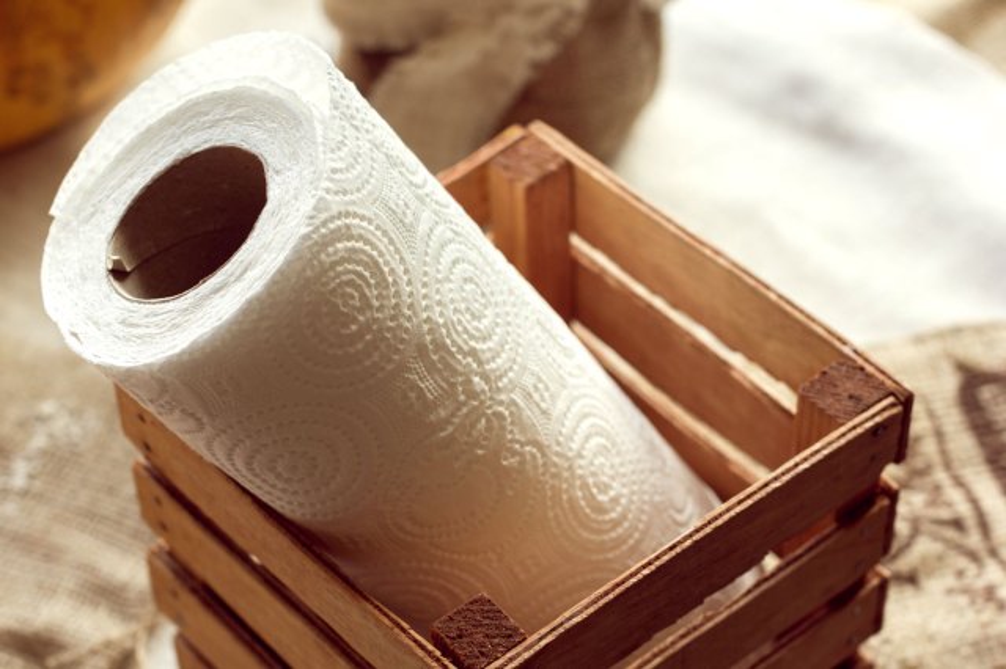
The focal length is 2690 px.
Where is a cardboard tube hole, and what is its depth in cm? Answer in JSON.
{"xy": [187, 223], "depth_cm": 71.5}
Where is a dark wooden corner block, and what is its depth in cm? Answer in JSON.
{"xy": [833, 401], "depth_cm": 74.3}
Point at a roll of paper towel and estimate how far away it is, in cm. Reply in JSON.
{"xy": [349, 339], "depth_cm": 66.9}
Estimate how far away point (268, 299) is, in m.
0.649
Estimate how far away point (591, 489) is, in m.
0.745
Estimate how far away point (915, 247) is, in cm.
106.3
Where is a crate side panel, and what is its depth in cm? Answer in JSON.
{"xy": [693, 272], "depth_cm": 80.2}
